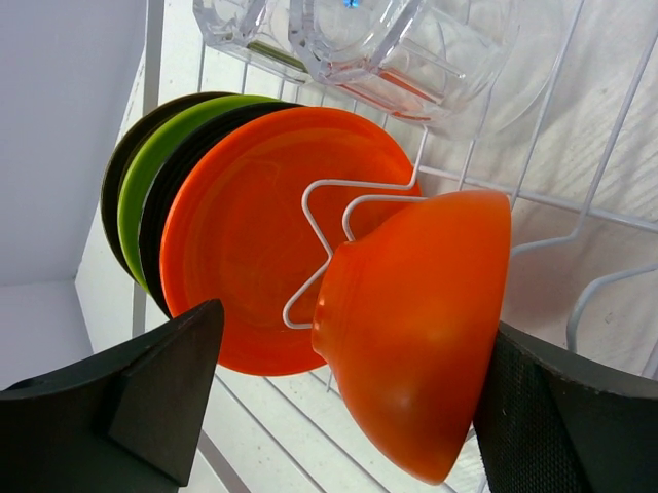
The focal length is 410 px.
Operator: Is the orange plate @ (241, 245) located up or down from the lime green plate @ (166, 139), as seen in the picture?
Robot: down
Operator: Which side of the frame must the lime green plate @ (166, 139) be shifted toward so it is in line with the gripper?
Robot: right
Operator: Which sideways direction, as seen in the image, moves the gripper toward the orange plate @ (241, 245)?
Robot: left
